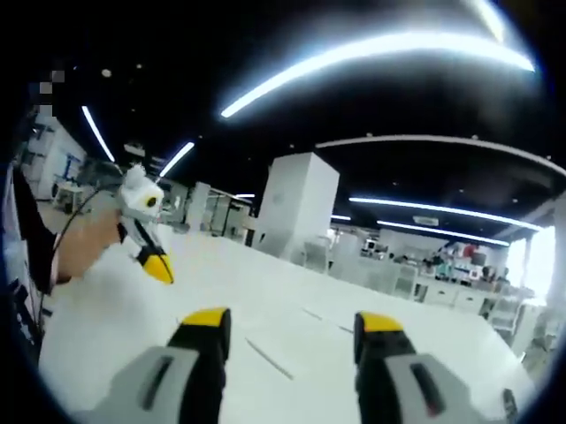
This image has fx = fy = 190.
I'm trying to figure out how much farther back pixel 355,229 is than pixel 340,169. Any idea? (in m) Round it. Answer in JSON. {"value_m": 1.1}
What distance is pixel 295,228 from the camera at? (in m) Round it. Answer in JSON. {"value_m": 3.5}
Please tell me the depth of pixel 280,112 as seen from the camera. (in m) Round it. Answer in JSON. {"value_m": 2.7}
How big is the depth gap between pixel 300,98 and pixel 362,262? (in m) Round it. Answer in JSON. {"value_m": 1.2}
Please tell me the depth of pixel 237,262 as seen from the camera. (in m) Round it. Answer in JSON. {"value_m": 0.9}
Distance of pixel 362,262 relative to pixel 280,112? (in m) Round it. Answer in JSON. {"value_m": 2.7}
What's the 3D distance pixel 340,169 to pixel 300,98? (in m) Round it. Answer in JSON. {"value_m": 2.2}
